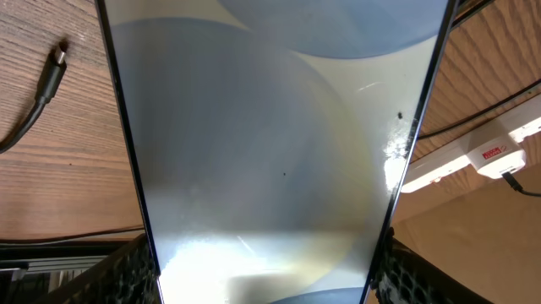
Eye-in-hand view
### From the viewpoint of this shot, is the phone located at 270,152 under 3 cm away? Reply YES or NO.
NO

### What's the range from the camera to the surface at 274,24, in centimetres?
6.1 cm

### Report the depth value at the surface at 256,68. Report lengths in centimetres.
6.5 cm

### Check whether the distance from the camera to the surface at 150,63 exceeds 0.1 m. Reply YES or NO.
NO

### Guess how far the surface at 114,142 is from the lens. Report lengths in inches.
8.1 in

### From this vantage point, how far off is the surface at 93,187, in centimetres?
25.0 cm

